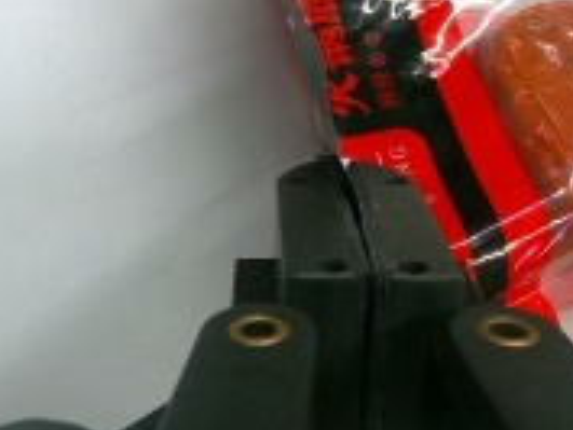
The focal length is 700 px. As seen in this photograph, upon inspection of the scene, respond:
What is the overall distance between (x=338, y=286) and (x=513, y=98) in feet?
0.22

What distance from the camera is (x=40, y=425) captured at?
64mm

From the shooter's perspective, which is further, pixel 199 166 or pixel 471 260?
pixel 199 166

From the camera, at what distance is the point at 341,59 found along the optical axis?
0.13 m

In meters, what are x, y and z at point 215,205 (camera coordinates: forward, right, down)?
(0.124, -0.013, -0.002)

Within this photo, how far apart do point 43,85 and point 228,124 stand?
0.110ft

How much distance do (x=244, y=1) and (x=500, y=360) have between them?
105 mm

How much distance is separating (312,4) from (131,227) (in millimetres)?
56

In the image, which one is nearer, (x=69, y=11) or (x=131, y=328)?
(x=131, y=328)

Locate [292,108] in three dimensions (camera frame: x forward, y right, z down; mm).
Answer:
(141, 1, -21)

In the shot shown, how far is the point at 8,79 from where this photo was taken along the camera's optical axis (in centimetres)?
12.5

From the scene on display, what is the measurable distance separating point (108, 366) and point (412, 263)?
0.05 metres

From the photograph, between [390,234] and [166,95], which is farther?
[166,95]

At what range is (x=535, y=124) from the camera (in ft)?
0.42

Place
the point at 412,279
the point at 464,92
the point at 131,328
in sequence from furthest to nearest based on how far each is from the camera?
the point at 464,92 > the point at 131,328 > the point at 412,279

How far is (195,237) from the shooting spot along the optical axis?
0.12 meters

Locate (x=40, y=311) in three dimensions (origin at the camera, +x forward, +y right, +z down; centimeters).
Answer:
(10.6, -3.7, 1.5)

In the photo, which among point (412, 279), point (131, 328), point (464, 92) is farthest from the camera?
point (464, 92)

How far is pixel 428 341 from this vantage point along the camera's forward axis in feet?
0.27

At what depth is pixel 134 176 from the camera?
0.12 m

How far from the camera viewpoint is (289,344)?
0.07 metres

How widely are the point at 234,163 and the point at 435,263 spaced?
5.6 cm

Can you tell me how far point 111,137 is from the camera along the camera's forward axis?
125 millimetres
